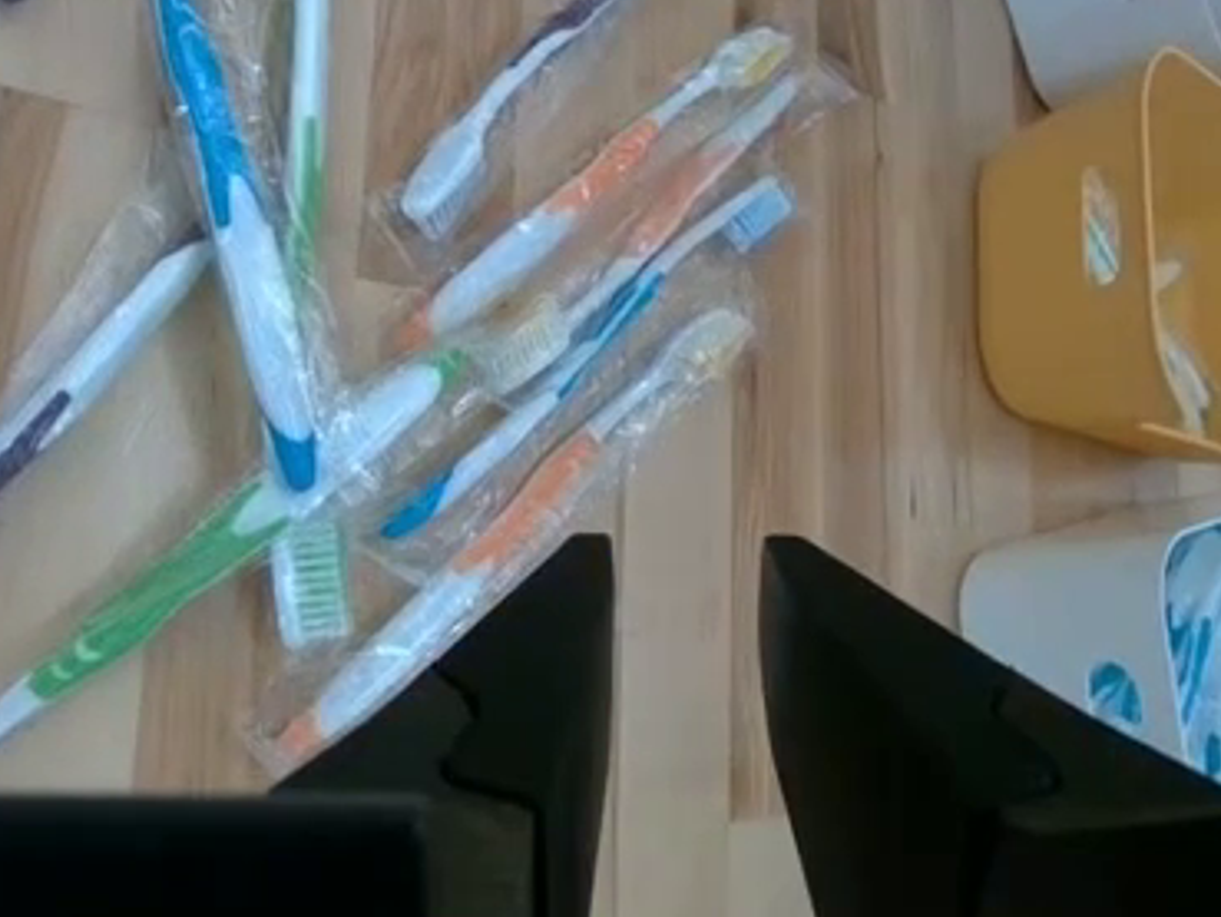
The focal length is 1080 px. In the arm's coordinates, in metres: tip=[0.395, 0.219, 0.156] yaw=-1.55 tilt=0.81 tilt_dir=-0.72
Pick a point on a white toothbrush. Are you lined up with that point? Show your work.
White toothbrush: at (752, 54)
Going straight down, the gripper lands at: (212, 596)
Offset right in the image ≈ 0.165 m
Offset up in the image ≈ 0.182 m
Image right, in the arm's axes = (cos(yaw), sin(yaw)) = (cos(-1.55), sin(-1.55)) = (0.021, -1.000)
Image up, in the arm's axes = (-sin(yaw), cos(yaw)) = (1.000, 0.021)
Move = offset right · image right + offset up · image up = 0.165 · (0.021, -1.000) + 0.182 · (1.000, 0.021) = (0.185, -0.161) m
Target = tip + move = (0.395, 0.219) + (0.185, -0.161) = (0.580, 0.058) m
Length of the move = √(0.185² + (-0.161)²) = 0.245 m
Lined up (within 0.02 m)? 0.245 ≥ 0.02, so no
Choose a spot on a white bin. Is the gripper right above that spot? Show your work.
White bin: at (1060, 590)
Going straight down, the gripper lands at: (212, 596)
Offset right in the image ≈ 0.285 m
Offset up in the image ≈ 0.006 m
Image right, in the arm's axes = (cos(yaw), sin(yaw)) = (cos(-1.55), sin(-1.55)) = (0.021, -1.000)
Image up, in the arm's axes = (-sin(yaw), cos(yaw)) = (1.000, 0.021)
Move = offset right · image right + offset up · image up = 0.285 · (0.021, -1.000) + 0.006 · (1.000, 0.021) = (0.012, -0.285) m
Target = tip + move = (0.395, 0.219) + (0.012, -0.285) = (0.407, -0.066) m
Length of the move = √(0.012² + (-0.285)²) = 0.285 m
Lined up (within 0.02 m)? 0.285 ≥ 0.02, so no
